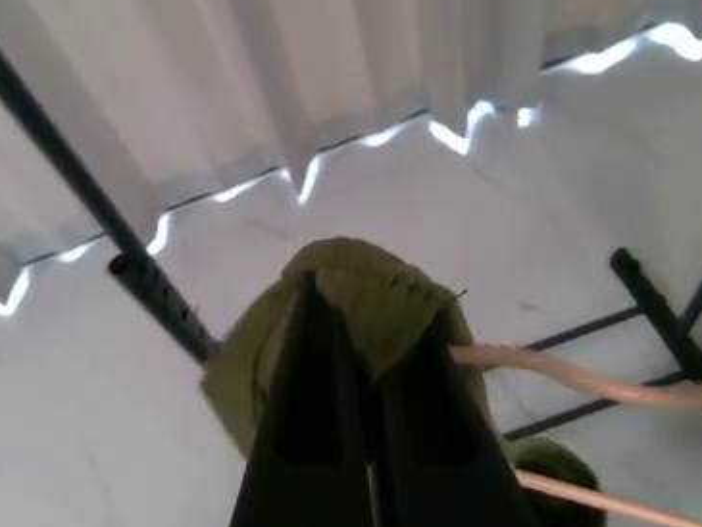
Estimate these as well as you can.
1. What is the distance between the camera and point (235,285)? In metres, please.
Approx. 1.41 meters.
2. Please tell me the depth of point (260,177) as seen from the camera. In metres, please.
Approx. 1.56 meters.
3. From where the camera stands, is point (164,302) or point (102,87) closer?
Point (164,302).
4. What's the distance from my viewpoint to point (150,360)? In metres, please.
Approx. 1.34 meters.
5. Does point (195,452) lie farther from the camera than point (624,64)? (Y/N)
N.
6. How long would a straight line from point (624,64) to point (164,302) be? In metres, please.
Approx. 1.38 meters.
